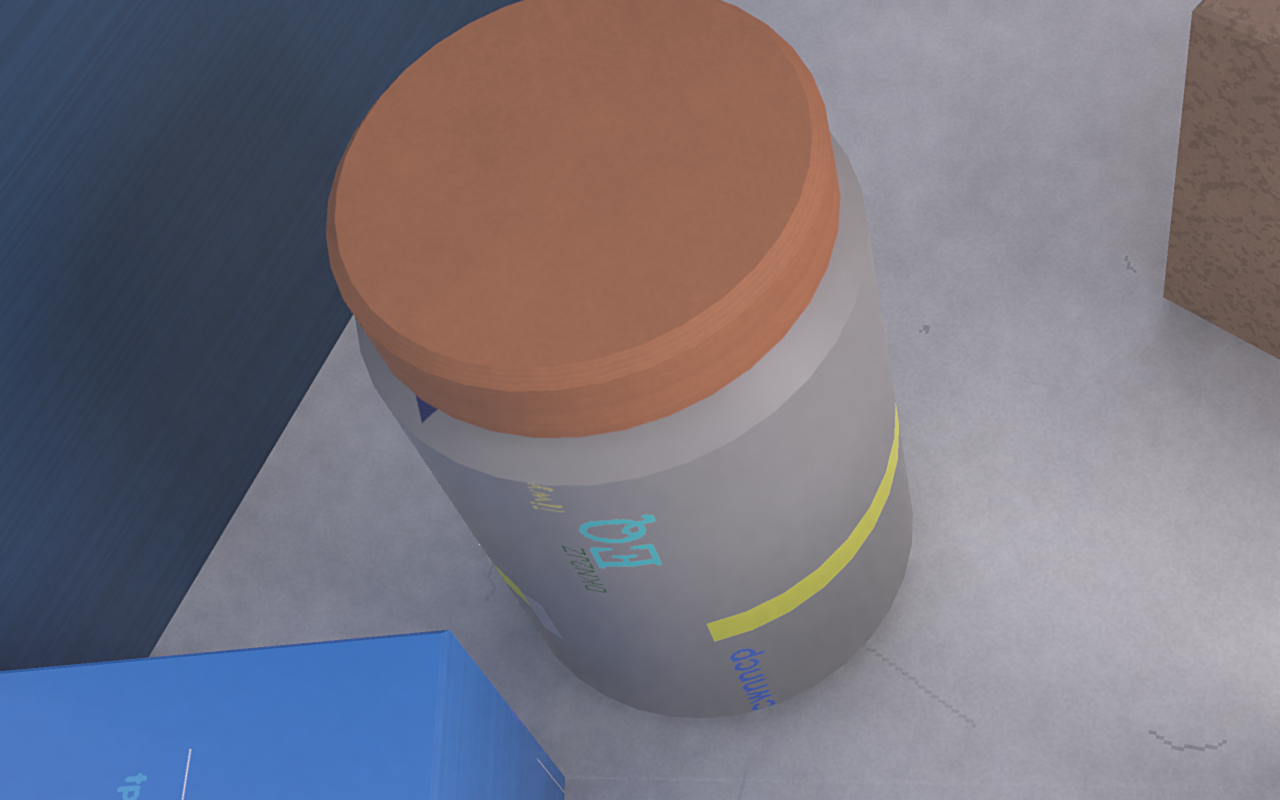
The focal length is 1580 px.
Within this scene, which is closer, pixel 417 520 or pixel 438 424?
pixel 438 424

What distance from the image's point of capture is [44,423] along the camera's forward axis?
264 mm

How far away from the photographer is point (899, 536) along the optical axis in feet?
0.859

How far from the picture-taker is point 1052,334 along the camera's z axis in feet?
0.979

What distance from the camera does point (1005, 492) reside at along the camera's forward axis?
0.283 meters

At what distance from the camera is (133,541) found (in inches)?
11.49

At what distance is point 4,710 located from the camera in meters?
0.228

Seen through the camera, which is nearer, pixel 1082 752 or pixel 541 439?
pixel 541 439

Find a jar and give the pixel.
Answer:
(637, 340)

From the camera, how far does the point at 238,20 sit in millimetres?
283

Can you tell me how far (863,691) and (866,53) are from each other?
148 mm

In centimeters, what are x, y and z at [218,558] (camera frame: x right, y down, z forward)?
(-8.4, 3.1, 31.3)

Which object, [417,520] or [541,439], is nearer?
[541,439]

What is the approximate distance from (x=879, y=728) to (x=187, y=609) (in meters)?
0.136

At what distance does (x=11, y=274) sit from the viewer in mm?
250

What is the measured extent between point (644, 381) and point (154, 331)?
0.131m

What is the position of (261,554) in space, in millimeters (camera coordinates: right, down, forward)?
(-75, 30, 311)

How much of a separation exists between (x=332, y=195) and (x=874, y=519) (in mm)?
96
